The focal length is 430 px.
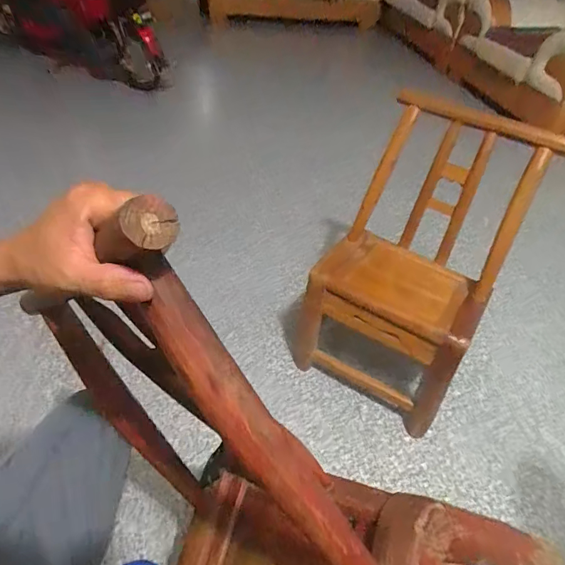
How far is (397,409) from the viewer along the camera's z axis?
41.52 inches

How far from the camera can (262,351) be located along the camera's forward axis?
3.822 feet

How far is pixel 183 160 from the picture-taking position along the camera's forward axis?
1.293 m

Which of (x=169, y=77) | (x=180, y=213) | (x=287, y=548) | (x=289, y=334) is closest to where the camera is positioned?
(x=287, y=548)

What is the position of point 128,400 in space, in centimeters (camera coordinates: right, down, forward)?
(-19.7, 15.2, 55.7)

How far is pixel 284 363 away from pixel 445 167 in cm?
61.7

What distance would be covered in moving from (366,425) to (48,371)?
76.6cm

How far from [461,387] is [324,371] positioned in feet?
1.180

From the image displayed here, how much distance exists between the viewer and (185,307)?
10.92 inches

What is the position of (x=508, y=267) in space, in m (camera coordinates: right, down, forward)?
(0.792, -0.054, 1.498)

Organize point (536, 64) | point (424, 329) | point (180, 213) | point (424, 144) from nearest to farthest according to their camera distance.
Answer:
point (424, 329) → point (180, 213) → point (424, 144) → point (536, 64)

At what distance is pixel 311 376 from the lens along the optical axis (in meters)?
1.108

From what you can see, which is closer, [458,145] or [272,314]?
[458,145]

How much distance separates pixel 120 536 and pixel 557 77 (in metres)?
2.740

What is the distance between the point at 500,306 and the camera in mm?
1356

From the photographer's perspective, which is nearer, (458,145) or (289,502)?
(289,502)

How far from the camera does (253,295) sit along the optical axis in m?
1.325

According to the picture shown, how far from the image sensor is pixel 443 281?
1.003 meters

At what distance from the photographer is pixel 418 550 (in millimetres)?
368

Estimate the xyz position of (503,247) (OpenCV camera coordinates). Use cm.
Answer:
(47.9, -7.6, 92.7)

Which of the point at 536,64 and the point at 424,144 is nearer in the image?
the point at 424,144

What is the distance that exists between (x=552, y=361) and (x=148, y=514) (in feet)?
3.690

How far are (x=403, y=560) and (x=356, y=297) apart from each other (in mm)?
610
